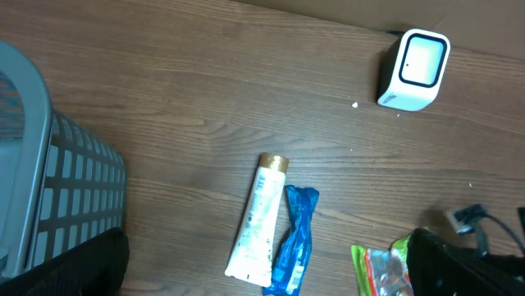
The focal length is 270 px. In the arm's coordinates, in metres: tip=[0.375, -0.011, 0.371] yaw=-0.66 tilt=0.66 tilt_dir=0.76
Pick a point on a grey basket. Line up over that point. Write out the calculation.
Grey basket: at (64, 173)
Where the gripper would land: (238, 209)
Offset right in the image ≈ -0.166 m
Offset up in the image ≈ 0.038 m
Image right, in the arm's axes = (cos(yaw), sin(yaw)) = (cos(-0.66), sin(-0.66)) = (0.790, -0.613)
Image up, in the arm's axes = (-sin(yaw), cos(yaw)) = (0.613, 0.790)
Move = offset right × image right + offset up × image up = -0.166 × (0.790, -0.613) + 0.038 × (0.613, 0.790) = (-0.108, 0.132) m
Target = tip + move = (0.375, -0.011) + (-0.108, 0.132) = (0.267, 0.121) m
Distance to move = √((-0.108)² + 0.132²) = 0.171 m
Lined up before moving (within 0.02 m)? 0.171 ≥ 0.02, so no
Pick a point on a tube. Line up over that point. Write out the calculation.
Tube: at (248, 267)
Where the gripper would land: (238, 209)
Offset right in the image ≈ 0.020 m
Offset up in the image ≈ -0.092 m
Image right, in the arm's axes = (cos(yaw), sin(yaw)) = (cos(-0.66), sin(-0.66)) = (0.790, -0.613)
Image up, in the arm's axes = (-sin(yaw), cos(yaw)) = (0.613, 0.790)
Move = offset right × image right + offset up × image up = 0.020 × (0.790, -0.613) + (-0.092) × (0.613, 0.790) = (-0.041, -0.085) m
Target = tip + move = (0.375, -0.011) + (-0.041, -0.085) = (0.334, -0.096) m
Distance to move = √((-0.041)² + (-0.085)²) = 0.094 m
Lined up before moving (within 0.02 m)? 0.094 ≥ 0.02, so no
